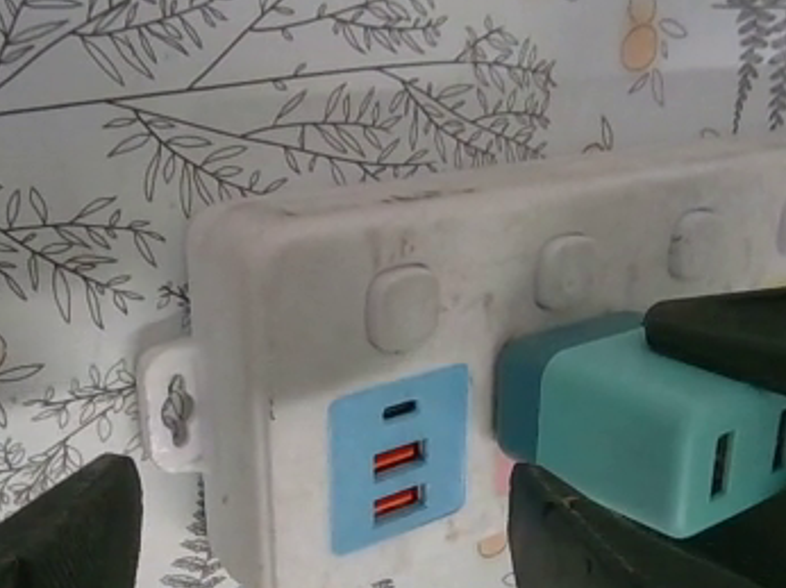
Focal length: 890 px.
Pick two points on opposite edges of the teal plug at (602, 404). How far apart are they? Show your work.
True size ≈ 5.6 cm
Edges: (503, 354), (777, 492)
Size in pixels = sqrt((777 - 503)^2 + (492 - 354)^2) = 307 px
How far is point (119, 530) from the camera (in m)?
0.134
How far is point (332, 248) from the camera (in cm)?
15.3
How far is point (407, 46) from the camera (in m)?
0.184
